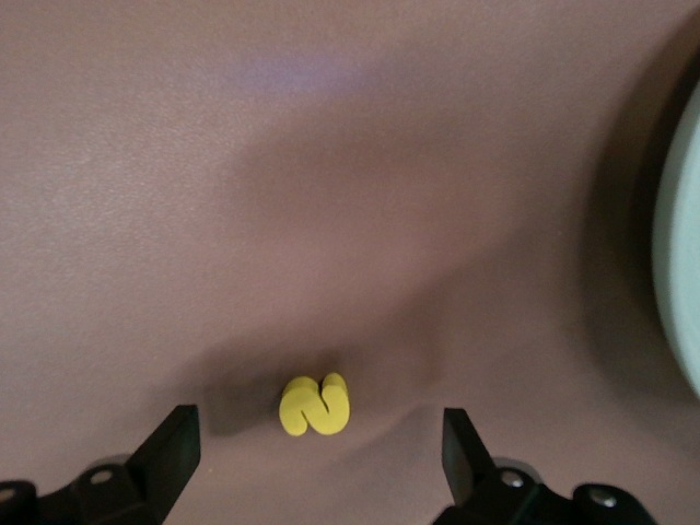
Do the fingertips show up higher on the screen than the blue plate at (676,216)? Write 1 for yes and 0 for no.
0

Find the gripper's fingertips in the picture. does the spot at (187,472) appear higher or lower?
lower

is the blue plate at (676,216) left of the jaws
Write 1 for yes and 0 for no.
0

